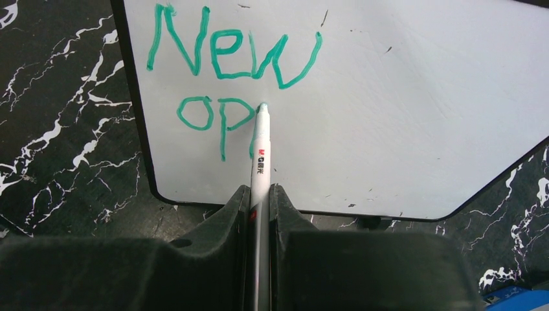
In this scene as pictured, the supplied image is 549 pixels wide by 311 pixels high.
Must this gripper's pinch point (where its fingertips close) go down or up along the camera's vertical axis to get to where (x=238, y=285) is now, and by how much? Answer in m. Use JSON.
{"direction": "down", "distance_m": 0.024}

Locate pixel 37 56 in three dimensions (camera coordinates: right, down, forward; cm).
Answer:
(-22.2, -9.5, 25.9)

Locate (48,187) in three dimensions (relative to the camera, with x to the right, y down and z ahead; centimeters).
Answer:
(-20.6, 2.6, 25.2)

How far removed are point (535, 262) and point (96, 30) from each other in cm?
58.1

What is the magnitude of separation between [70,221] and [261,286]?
23.5 cm

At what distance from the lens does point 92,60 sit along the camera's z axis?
26.9 cm

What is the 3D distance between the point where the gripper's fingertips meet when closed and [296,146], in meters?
0.067

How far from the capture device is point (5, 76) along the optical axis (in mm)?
252

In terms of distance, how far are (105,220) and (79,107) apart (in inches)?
4.33

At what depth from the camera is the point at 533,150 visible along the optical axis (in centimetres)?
21.6

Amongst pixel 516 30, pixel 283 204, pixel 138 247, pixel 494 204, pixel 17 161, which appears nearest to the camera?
pixel 138 247

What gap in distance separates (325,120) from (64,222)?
0.819 ft

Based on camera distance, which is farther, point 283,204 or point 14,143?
point 14,143

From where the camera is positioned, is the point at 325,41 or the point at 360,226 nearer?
the point at 325,41

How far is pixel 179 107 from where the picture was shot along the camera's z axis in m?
0.176

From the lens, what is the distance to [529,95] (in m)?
0.177

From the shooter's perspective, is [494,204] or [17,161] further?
[494,204]

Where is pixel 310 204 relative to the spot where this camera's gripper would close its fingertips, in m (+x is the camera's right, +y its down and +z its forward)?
(0.041, 0.026, 0.117)

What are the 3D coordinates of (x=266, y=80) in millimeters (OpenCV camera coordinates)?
(-5, -45, 163)

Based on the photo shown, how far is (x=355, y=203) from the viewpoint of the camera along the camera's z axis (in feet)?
0.878

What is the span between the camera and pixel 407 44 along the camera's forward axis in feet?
0.491

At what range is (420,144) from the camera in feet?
0.686

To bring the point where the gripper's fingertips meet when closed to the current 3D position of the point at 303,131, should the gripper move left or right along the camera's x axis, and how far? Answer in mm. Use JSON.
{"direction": "right", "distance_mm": 28}

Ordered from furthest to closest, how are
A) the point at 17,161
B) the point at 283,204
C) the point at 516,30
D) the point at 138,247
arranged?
the point at 17,161 → the point at 516,30 → the point at 283,204 → the point at 138,247

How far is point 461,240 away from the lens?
0.339 m

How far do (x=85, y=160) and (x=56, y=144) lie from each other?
0.028m

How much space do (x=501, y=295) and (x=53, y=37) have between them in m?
0.559
